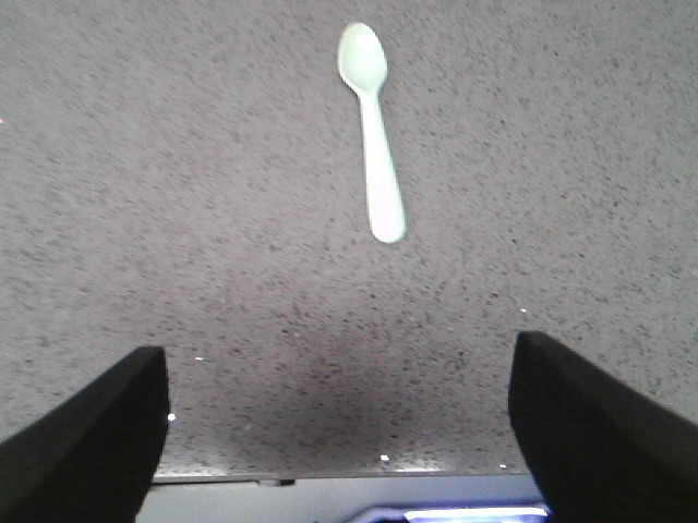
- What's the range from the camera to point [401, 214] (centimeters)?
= 33.3
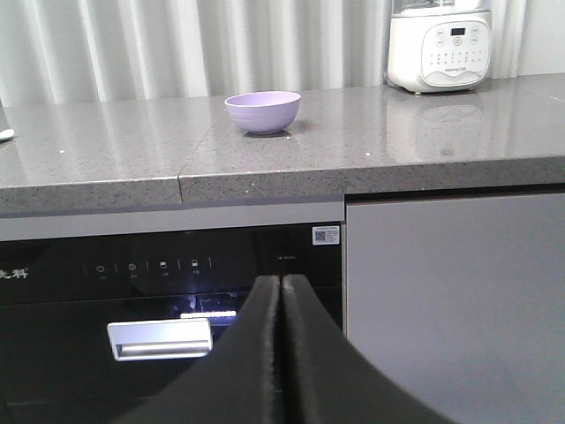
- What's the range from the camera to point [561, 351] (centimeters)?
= 68.4
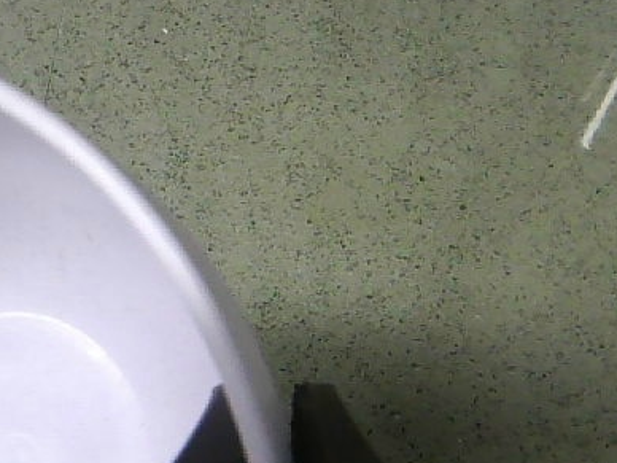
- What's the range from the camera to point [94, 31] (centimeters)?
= 47.4
